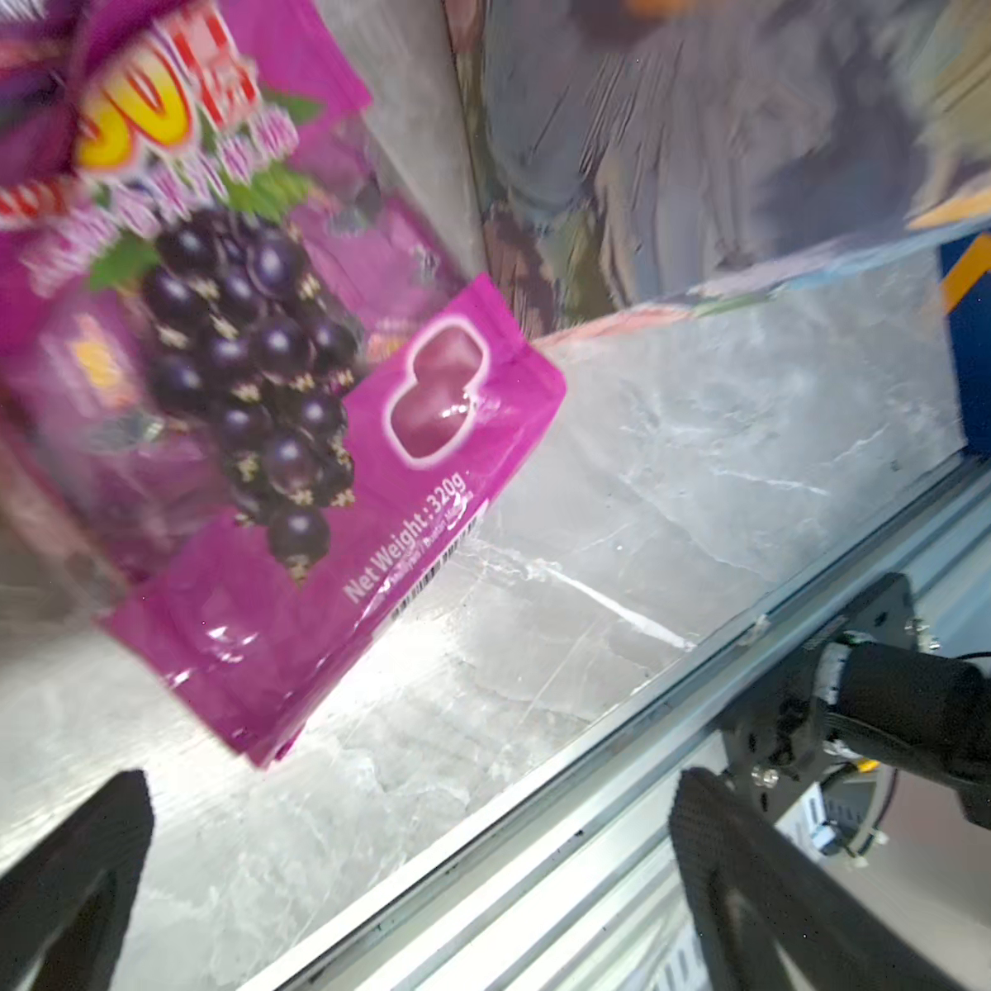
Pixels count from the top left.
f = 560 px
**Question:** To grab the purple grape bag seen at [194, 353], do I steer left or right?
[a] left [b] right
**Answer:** a

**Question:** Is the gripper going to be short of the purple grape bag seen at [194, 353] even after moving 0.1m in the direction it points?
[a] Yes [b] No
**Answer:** b

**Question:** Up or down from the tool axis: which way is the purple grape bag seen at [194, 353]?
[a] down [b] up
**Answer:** b

